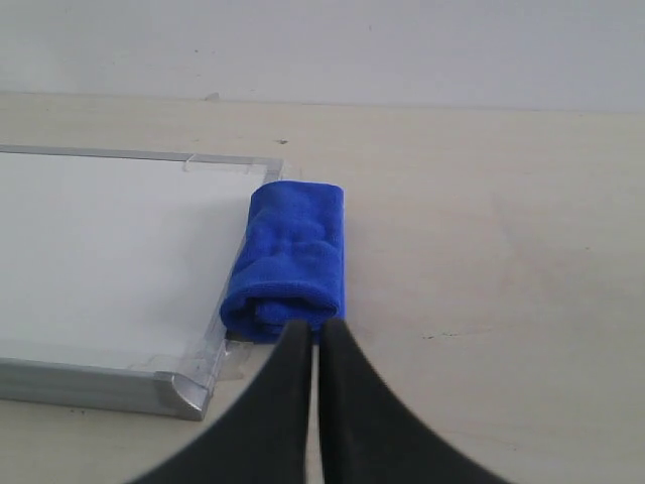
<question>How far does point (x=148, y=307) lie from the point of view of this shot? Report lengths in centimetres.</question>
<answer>36.1 centimetres</answer>
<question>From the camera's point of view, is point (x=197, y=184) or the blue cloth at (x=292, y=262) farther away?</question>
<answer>point (x=197, y=184)</answer>
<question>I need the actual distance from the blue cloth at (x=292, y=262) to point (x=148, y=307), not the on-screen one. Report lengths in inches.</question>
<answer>4.3 inches</answer>
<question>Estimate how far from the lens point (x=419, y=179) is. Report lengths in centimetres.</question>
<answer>50.5 centimetres</answer>
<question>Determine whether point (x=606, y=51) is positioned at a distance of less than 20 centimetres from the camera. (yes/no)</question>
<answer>no</answer>
